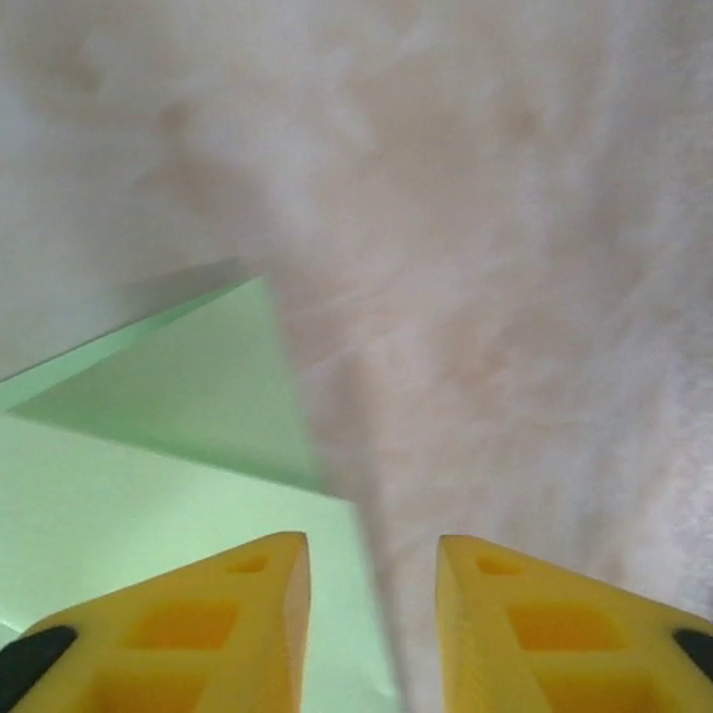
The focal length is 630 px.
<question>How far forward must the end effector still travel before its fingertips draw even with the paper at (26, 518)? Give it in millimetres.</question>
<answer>12 millimetres</answer>
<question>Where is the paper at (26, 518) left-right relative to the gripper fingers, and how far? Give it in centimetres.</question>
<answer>5.9 centimetres to the left</answer>
